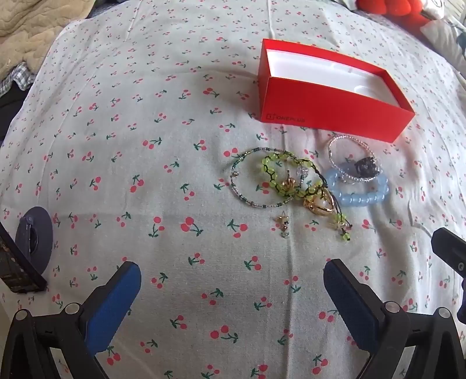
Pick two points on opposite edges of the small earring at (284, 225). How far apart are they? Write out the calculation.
Actual size ≈ 1.9 cm
Edges: (281, 214), (288, 237)
Apparent size = sqrt((288 - 281)^2 + (237 - 214)^2) = 24 px
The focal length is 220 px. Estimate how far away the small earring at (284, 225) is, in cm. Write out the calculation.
Distance = focal length * actual size / apparent size = 220 * 1.9 / 24 = 17.4 cm
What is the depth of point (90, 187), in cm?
17.8
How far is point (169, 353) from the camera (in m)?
0.12
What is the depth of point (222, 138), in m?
0.20
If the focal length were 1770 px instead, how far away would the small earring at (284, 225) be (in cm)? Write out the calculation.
Distance = focal length * actual size / apparent size = 1770 * 1.9 / 24 = 140.1 cm
